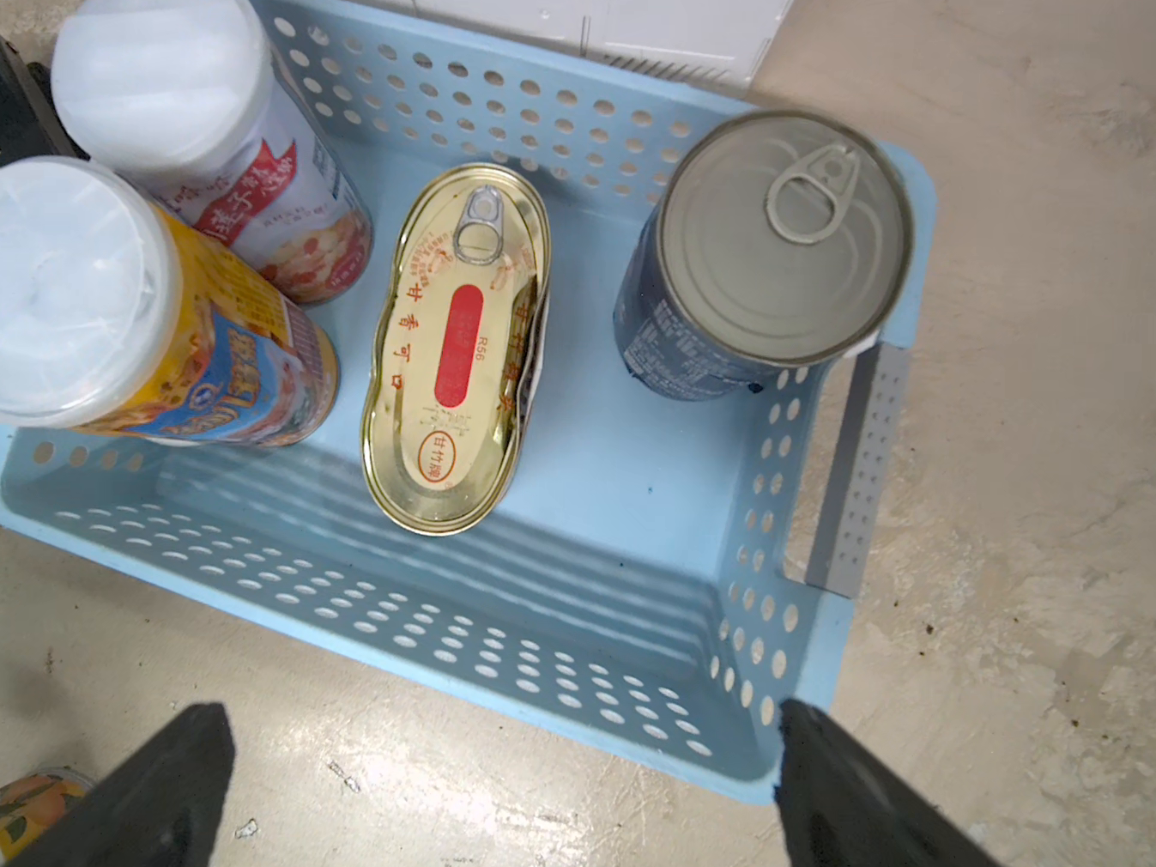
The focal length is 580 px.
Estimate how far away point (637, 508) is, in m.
0.274
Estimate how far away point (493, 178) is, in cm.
25.2
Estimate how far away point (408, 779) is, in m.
0.266
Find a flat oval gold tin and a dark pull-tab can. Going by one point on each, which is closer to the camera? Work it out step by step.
Flat oval gold tin: pixel (456, 350), depth ≈ 24.5 cm
Dark pull-tab can: pixel (768, 253), depth ≈ 17.7 cm
Depths: 17.7 < 24.5
Closer: dark pull-tab can
